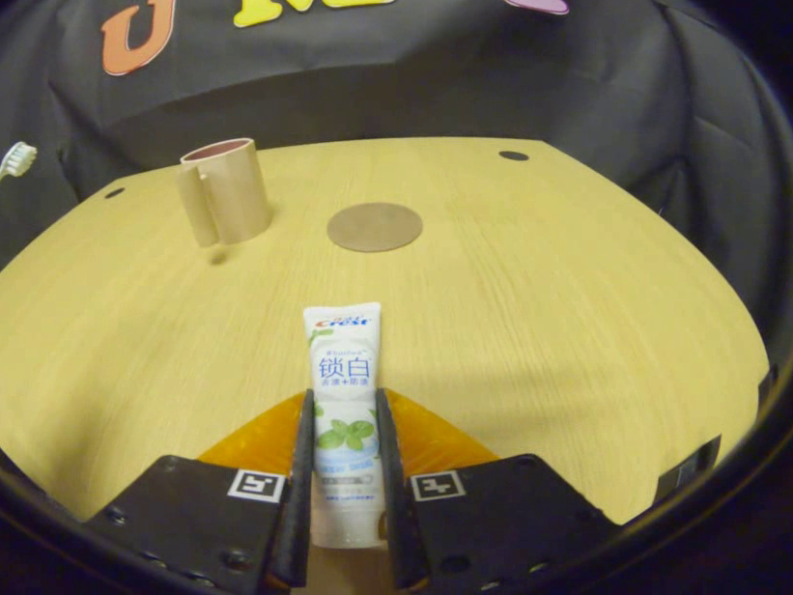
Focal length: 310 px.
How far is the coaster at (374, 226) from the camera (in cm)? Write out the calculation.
Real size ≈ 9.9 cm
Opposite edges: (326, 227), (422, 227)
Size in pixels = 422 − 326 = 96 px
Distance from the camera = focal length × real size ÷ size in pixels = 310 × 9.9 ÷ 96 = 32.0 cm
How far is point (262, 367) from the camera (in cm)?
18.0
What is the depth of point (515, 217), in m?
0.30
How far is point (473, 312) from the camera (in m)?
0.20
